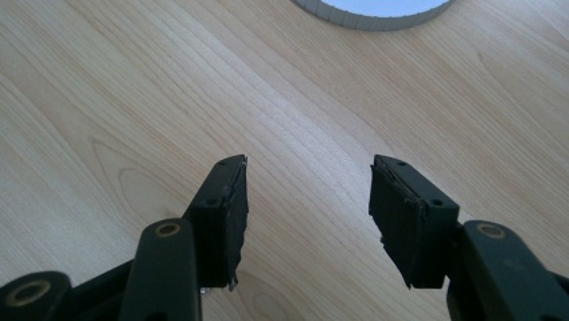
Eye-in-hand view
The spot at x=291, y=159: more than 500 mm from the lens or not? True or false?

false

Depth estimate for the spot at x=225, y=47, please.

208 mm

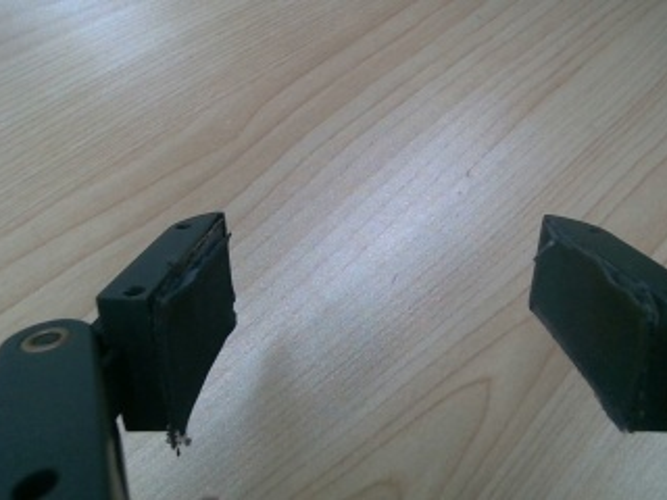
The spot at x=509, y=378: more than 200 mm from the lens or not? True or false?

false

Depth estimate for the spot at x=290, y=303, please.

146 mm

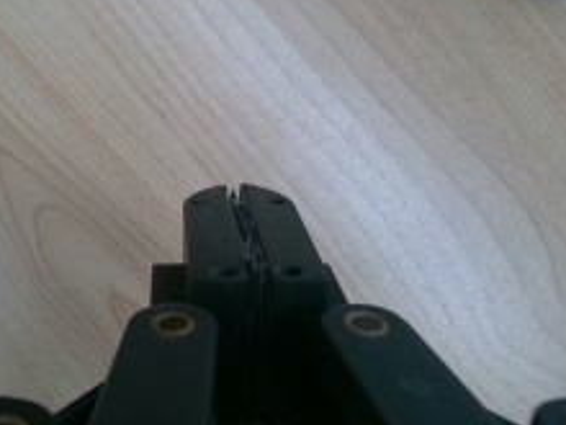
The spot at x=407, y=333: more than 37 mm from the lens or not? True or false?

true

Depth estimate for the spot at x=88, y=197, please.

199 mm

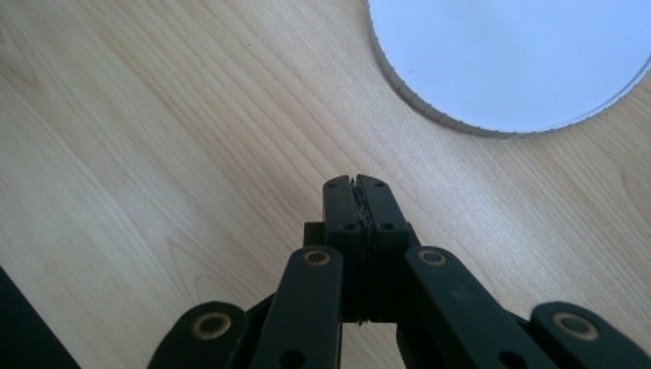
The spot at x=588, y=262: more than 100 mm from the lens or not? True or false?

true

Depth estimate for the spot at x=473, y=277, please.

65 mm

